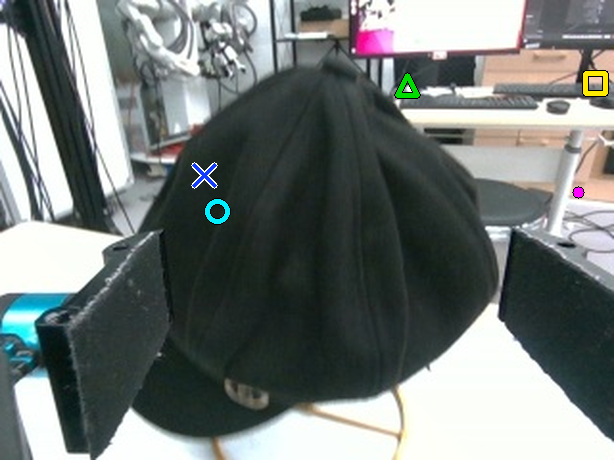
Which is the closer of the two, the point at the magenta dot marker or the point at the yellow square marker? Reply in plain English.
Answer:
Closer: the point at the yellow square marker
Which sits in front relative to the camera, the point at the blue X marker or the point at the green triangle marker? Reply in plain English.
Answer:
Looks like the point at the blue X marker.
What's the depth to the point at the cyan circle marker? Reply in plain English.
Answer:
Around 0.2 m.
